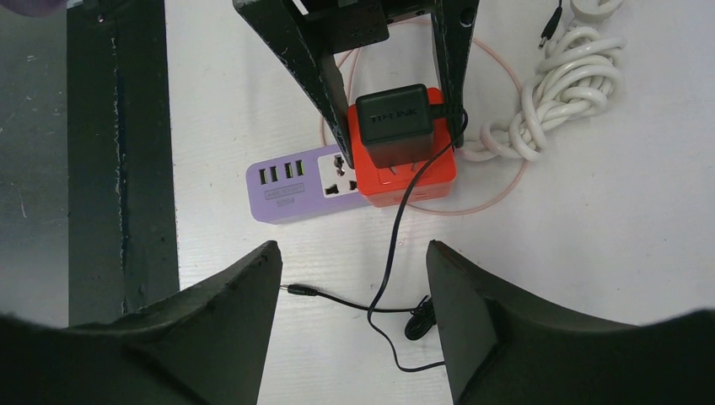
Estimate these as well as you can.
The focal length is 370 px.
(1) depth from camera for pixel column 190, row 66
Give it in metres. Number only.
Solution: 0.366
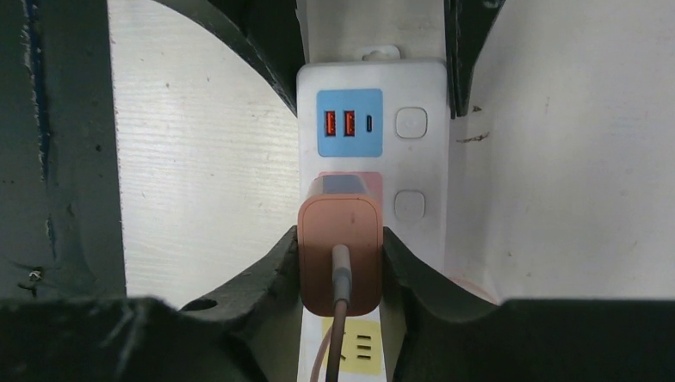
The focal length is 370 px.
(2) depth from camera for pixel column 427, row 111
Give it in metres. Number only.
Solution: 0.178
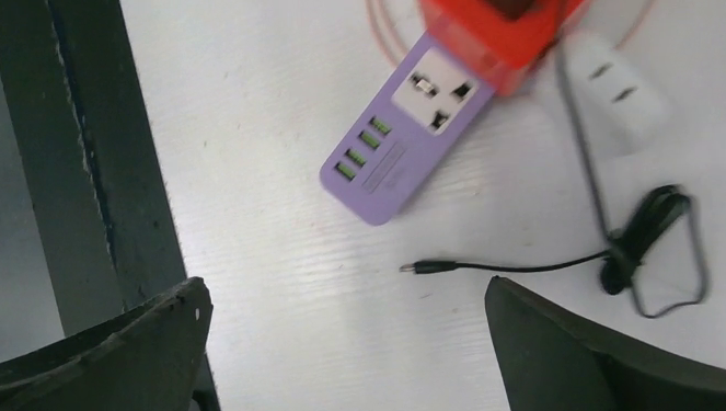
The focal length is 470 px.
(3) depth from camera for pixel column 333, row 355
Give it in metres. Number only.
Solution: 0.310
